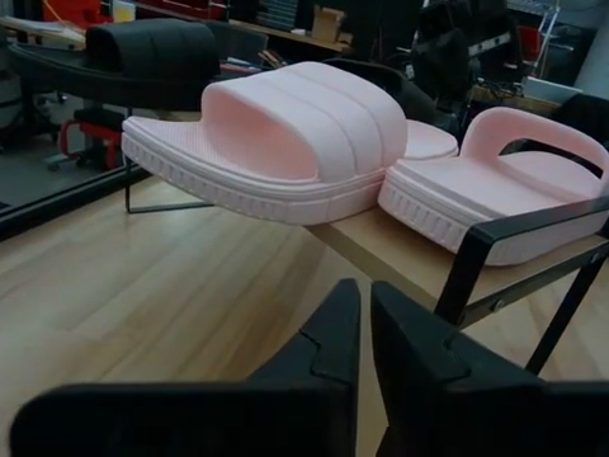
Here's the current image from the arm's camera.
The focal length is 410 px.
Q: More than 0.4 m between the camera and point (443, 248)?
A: no
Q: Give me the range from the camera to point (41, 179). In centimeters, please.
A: 250.9 cm
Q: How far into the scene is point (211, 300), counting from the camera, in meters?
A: 0.368 m
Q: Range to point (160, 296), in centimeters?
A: 35.9 cm
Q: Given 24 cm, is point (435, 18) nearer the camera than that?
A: no
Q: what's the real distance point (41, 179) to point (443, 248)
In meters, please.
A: 2.841 m
